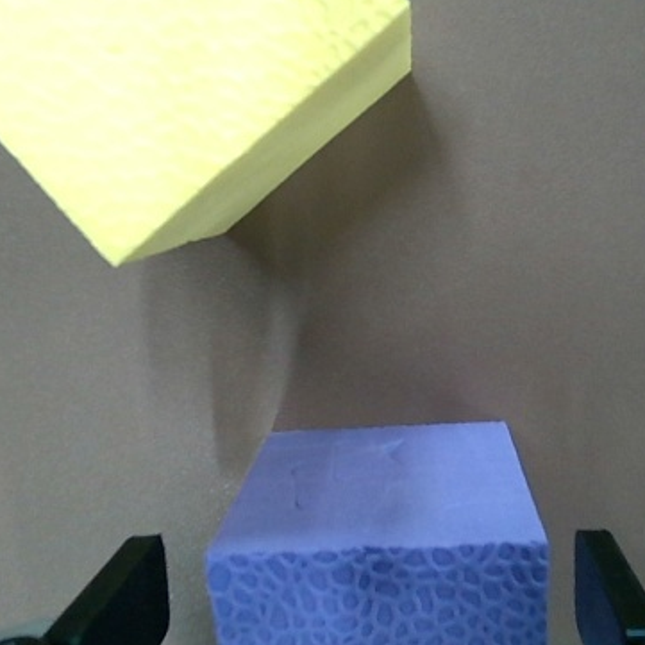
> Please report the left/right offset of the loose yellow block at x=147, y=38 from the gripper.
2.9 cm left
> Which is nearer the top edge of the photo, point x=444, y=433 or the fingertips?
point x=444, y=433
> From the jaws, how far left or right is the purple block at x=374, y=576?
0.3 cm right
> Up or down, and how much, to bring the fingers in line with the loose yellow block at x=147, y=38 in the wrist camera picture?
10.4 cm up
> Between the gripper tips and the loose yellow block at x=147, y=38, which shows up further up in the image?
the loose yellow block at x=147, y=38
